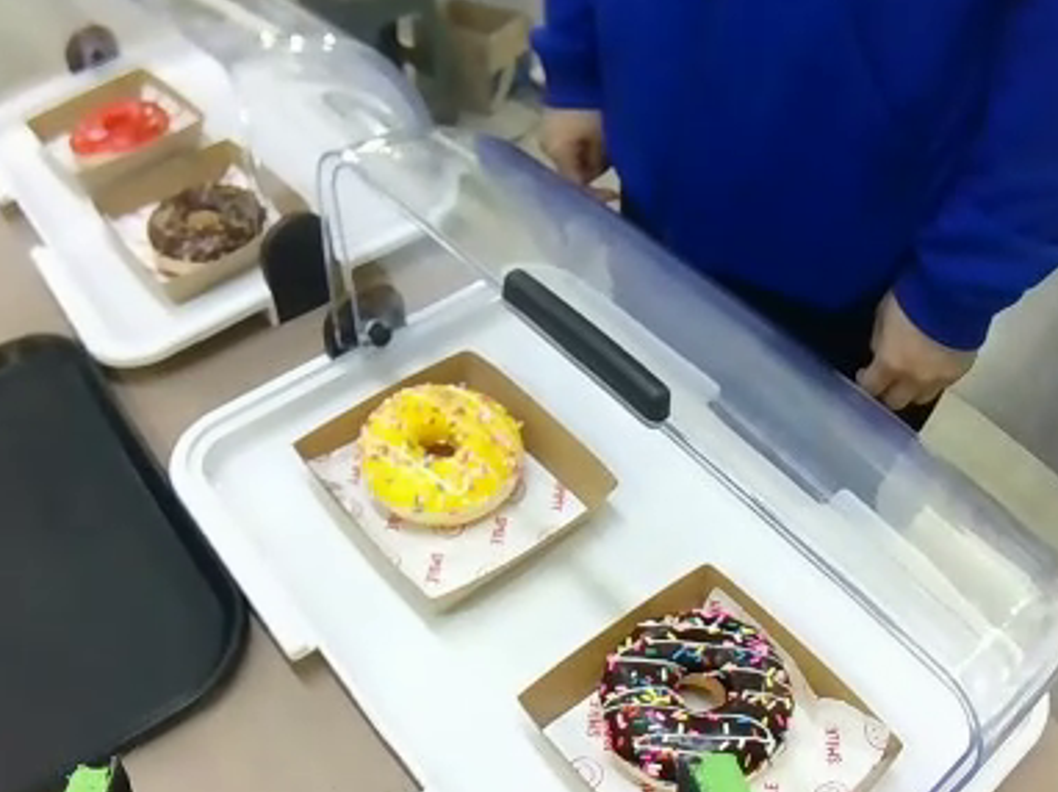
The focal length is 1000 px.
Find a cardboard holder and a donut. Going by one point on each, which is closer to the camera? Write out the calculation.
Cardboard holder: pixel (552, 444), depth ≈ 57.5 cm
Donut: pixel (710, 652), depth ≈ 46.2 cm
Compare the depths: 46.2 < 57.5
Closer to the camera: donut
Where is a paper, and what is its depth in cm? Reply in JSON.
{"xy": [835, 751], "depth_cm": 44.4}
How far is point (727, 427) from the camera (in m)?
0.361
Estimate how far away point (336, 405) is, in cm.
62.8
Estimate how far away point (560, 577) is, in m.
0.540
